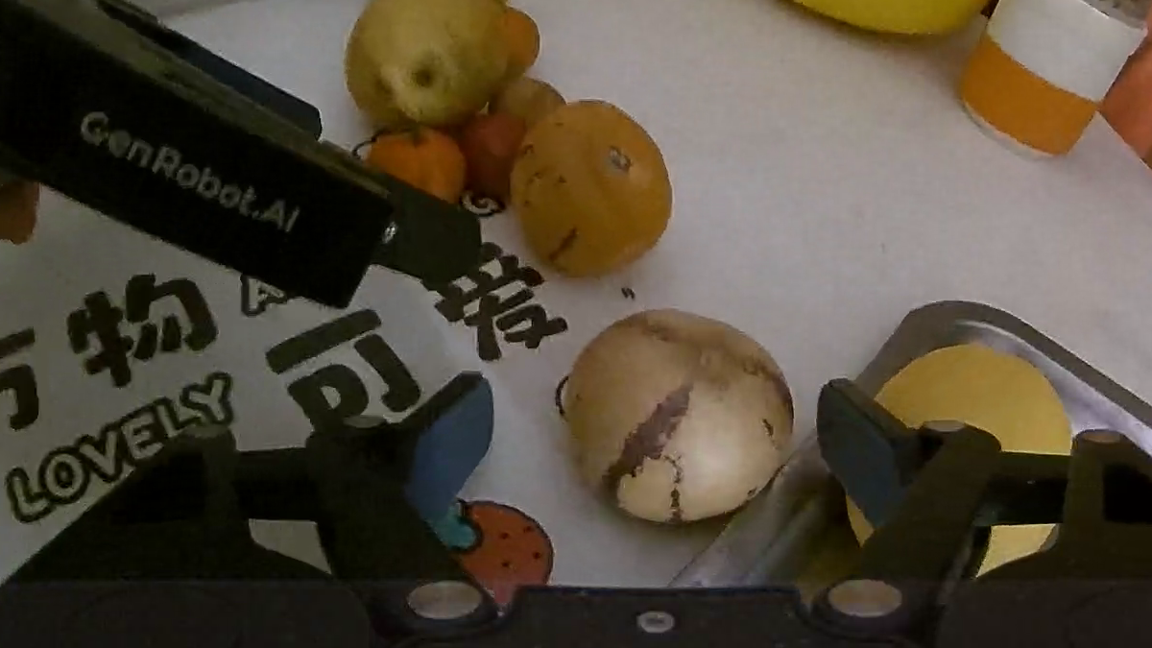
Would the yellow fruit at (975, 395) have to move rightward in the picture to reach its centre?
No
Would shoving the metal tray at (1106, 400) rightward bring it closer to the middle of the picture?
No
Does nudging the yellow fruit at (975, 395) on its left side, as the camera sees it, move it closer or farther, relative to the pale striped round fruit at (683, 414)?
Farther
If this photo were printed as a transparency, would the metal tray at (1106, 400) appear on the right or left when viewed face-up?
Right
